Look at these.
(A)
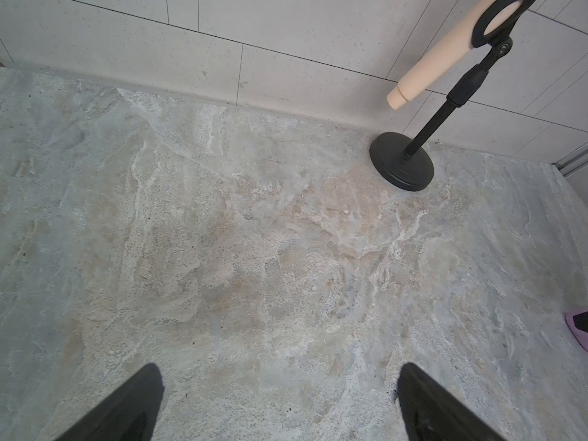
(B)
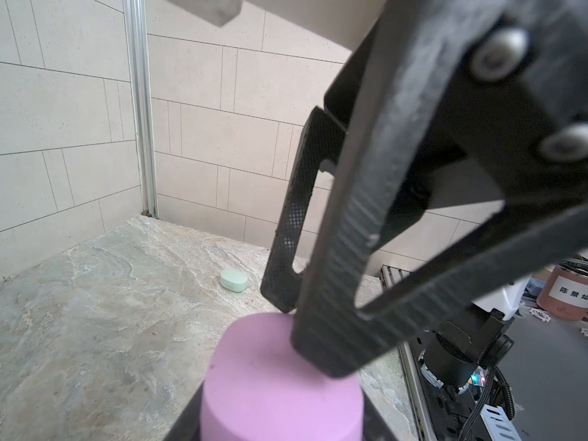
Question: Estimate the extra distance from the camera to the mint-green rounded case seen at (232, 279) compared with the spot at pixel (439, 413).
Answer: 15.1 centimeters

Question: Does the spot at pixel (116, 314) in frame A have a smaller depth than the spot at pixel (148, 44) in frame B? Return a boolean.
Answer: true

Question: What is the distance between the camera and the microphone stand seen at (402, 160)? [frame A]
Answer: 42.6 centimeters

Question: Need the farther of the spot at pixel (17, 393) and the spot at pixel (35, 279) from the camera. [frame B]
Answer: the spot at pixel (35, 279)

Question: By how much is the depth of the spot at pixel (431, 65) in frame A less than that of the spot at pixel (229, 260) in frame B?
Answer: 25.9 centimeters

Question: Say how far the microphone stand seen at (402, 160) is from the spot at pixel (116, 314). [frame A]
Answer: 43.7 centimeters

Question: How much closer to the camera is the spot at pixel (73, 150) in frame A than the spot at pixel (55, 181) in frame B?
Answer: 21.4 centimeters

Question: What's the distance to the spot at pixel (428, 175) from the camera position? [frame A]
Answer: 43.3 centimeters

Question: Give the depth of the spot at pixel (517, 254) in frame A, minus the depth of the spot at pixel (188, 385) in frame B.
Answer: 10.3 centimeters

